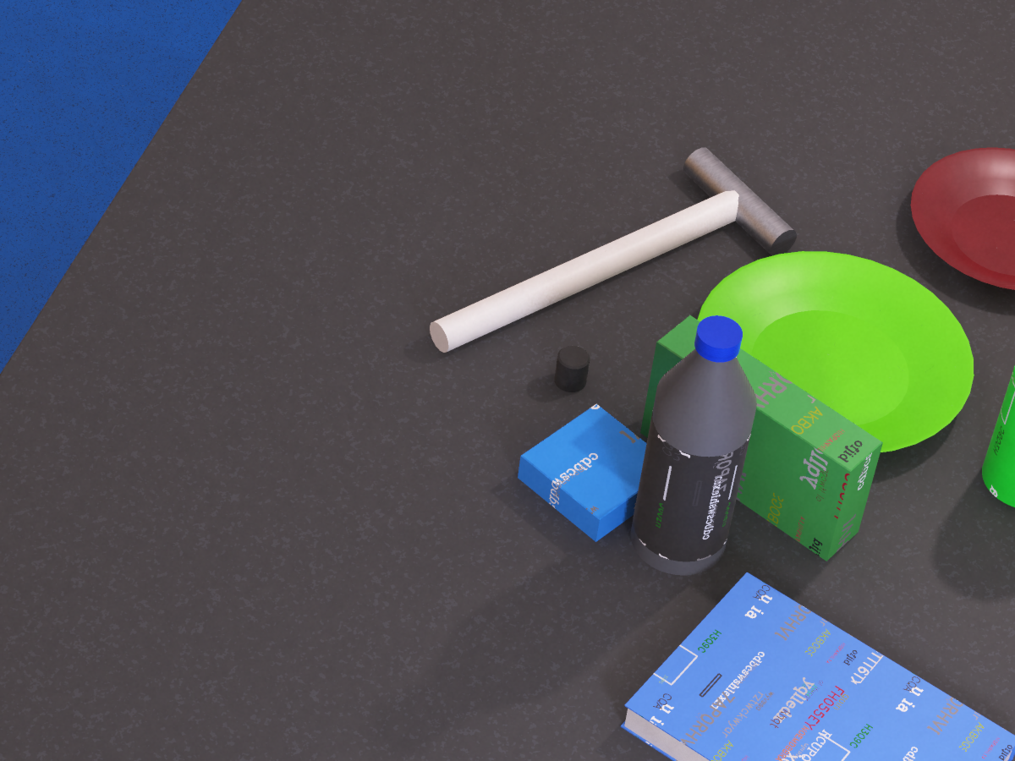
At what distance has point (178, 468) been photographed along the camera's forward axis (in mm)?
1932

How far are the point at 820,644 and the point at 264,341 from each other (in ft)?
1.575

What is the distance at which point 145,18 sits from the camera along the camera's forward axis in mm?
3233

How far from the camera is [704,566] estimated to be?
190.3 cm

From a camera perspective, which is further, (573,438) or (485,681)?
(573,438)

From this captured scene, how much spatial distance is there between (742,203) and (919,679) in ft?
1.534

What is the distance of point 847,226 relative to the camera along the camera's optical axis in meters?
2.164

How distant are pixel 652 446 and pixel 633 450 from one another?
0.107m

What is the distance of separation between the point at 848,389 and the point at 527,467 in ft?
0.874

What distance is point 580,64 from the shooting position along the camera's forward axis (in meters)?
2.272

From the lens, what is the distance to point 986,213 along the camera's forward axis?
85.92 inches

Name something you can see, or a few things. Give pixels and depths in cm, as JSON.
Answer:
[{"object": "box", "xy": [588, 471], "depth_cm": 192.9}, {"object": "bottle", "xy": [694, 454], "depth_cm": 181.3}]

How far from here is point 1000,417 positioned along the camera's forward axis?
194.1 centimetres

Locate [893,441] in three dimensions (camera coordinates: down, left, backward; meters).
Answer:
(0.045, -0.281, -1.981)

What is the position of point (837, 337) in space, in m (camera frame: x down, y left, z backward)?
(-0.032, -0.251, -2.072)

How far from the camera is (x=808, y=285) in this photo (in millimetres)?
2097

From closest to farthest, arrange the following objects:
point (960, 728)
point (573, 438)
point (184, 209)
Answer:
1. point (960, 728)
2. point (573, 438)
3. point (184, 209)
